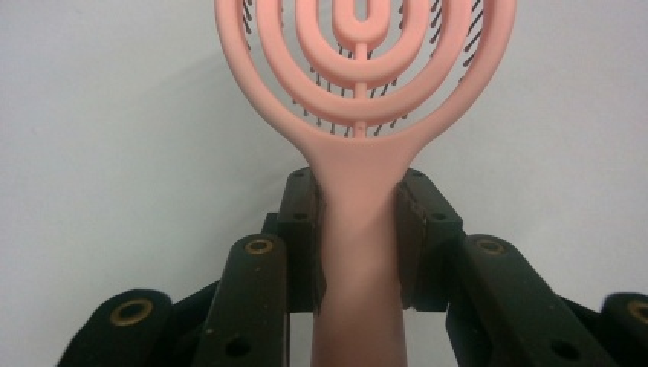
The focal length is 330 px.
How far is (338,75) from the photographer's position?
0.293 ft

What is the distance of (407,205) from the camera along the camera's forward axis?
84 mm

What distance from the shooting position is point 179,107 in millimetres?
203

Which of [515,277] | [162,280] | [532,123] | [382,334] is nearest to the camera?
[515,277]

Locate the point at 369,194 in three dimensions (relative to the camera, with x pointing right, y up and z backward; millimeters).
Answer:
(12, -3, -90)

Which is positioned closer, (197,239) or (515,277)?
(515,277)

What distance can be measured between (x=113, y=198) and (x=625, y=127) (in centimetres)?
28.5

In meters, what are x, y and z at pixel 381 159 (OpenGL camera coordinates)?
(0.015, 0.007, -0.090)

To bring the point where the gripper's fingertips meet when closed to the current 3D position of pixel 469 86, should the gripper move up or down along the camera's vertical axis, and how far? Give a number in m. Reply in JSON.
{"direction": "up", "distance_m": 0.033}

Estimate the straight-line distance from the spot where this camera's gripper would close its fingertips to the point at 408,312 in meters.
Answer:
0.07

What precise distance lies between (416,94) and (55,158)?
0.21 metres

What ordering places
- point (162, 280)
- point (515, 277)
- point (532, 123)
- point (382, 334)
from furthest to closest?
point (532, 123), point (162, 280), point (382, 334), point (515, 277)

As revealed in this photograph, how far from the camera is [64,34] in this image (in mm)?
232

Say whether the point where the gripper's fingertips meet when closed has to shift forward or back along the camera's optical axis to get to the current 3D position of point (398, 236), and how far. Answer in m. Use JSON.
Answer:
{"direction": "back", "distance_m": 0.024}

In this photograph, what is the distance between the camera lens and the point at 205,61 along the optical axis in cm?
21.6

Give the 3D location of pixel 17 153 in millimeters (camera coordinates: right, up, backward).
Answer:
(-183, 18, -197)

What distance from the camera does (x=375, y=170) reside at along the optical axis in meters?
0.09

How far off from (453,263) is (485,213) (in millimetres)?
108

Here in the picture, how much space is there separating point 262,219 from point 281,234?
0.10 meters

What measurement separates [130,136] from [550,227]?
23.6 cm

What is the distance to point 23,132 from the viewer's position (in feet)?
0.66

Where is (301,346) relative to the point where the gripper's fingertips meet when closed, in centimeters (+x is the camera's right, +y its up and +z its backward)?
(-2.0, -6.6, -3.7)

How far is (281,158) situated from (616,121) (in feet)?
0.62

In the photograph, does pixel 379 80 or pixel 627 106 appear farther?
pixel 627 106

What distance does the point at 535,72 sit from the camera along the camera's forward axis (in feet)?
0.65

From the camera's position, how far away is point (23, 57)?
0.23 meters
